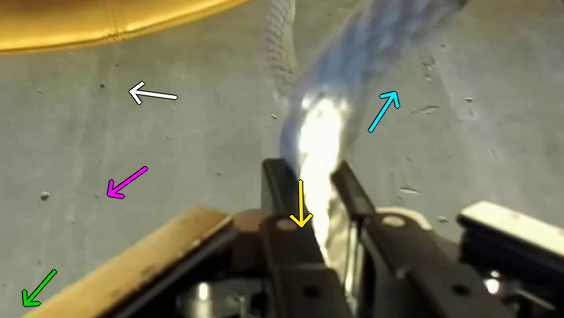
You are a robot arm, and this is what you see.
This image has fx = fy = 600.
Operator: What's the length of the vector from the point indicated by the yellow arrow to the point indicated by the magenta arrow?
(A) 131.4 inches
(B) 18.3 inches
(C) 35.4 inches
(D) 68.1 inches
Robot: B
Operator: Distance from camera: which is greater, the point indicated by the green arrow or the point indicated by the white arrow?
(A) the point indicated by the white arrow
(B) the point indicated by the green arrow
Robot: A
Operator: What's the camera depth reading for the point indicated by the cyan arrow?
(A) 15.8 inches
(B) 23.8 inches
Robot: B
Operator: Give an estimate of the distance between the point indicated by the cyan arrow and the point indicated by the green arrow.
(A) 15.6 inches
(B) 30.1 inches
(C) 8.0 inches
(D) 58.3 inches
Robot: A
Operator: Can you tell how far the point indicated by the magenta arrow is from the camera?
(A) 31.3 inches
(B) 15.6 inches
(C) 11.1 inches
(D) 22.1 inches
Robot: D
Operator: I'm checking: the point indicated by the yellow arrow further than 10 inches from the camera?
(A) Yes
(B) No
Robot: B
